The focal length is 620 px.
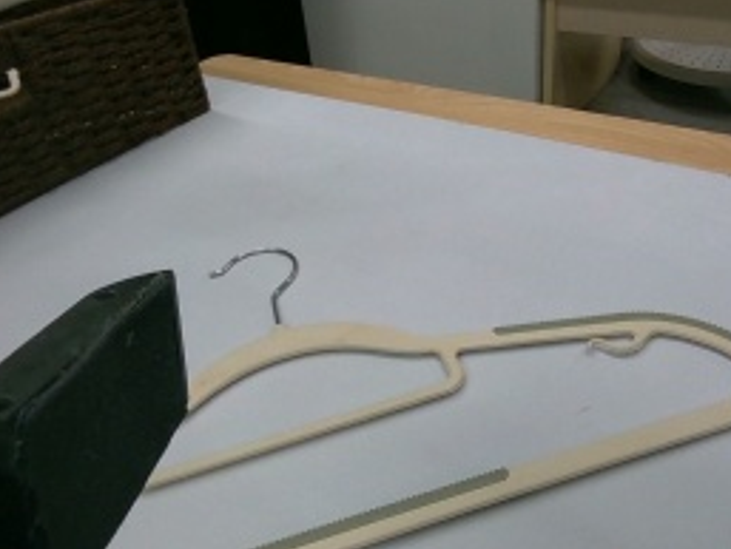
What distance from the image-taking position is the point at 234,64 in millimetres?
707

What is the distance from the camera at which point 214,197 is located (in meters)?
0.448

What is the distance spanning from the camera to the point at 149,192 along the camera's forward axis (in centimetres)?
46.8

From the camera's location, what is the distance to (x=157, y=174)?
488 mm

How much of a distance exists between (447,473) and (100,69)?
1.334ft

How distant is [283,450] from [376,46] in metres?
1.624

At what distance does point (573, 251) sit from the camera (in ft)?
1.122

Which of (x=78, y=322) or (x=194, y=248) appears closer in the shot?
(x=78, y=322)

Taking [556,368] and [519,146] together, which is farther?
[519,146]

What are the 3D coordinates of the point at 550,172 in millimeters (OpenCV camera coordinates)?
(126, -70, 411)

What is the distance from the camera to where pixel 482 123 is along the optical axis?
52.1cm

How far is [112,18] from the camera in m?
0.476

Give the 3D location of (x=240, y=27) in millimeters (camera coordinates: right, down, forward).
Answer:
(-318, -634, 1584)

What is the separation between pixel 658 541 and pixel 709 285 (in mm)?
147

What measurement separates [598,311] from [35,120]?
1.332ft

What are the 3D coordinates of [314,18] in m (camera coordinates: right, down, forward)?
(-0.147, -0.746, 1.789)

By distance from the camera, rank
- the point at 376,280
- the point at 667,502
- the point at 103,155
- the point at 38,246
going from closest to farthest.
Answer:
1. the point at 667,502
2. the point at 376,280
3. the point at 38,246
4. the point at 103,155

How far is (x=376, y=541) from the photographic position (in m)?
0.229

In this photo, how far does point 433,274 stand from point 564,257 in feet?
0.243

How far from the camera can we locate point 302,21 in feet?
5.727

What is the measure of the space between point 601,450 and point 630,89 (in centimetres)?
184.9

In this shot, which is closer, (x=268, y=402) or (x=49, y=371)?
(x=49, y=371)

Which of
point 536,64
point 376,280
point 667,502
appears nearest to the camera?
point 667,502
